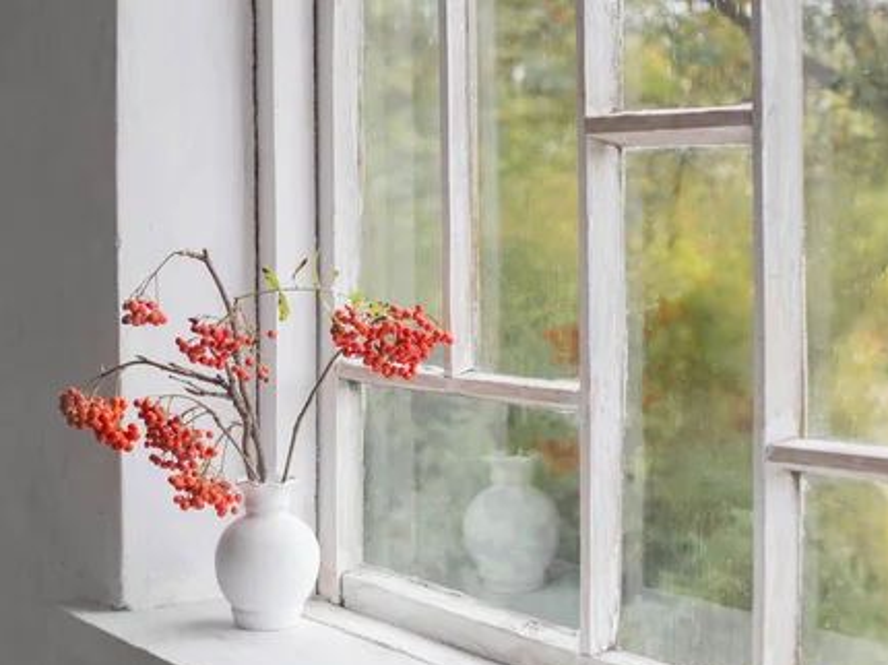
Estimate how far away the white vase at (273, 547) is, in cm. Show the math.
Edge pixels: (266, 482), (266, 630)
Actual size ≈ 16.2 cm
Size in pixels = 630 − 482 = 148 px
Focal length ≈ 1360 px
Distance from the camera = focal length × actual size / size in pixels = 1360 × 16.2 / 148 = 148.9 cm
